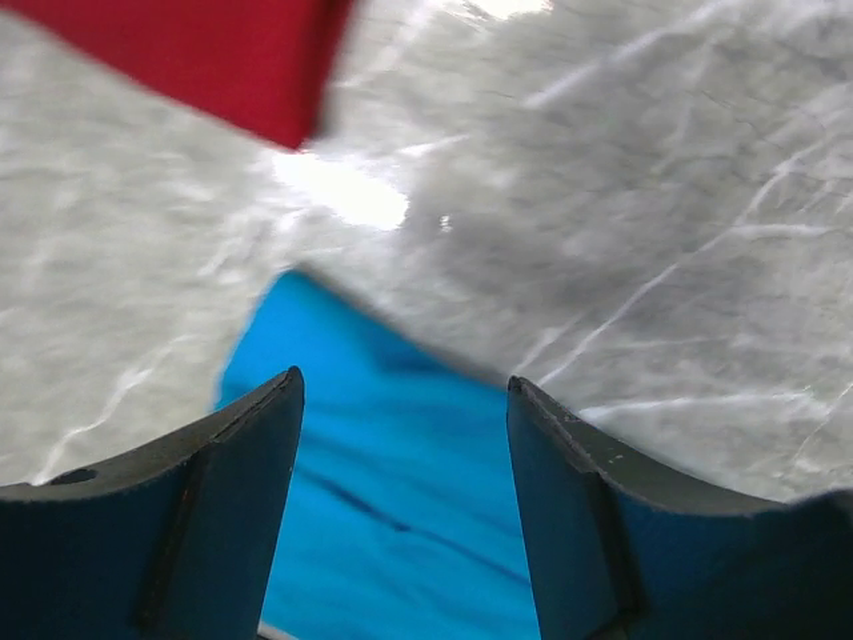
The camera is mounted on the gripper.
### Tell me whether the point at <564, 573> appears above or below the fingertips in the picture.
Below.

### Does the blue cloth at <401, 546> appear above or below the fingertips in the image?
Below.

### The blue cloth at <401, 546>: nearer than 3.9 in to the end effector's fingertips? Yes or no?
No.

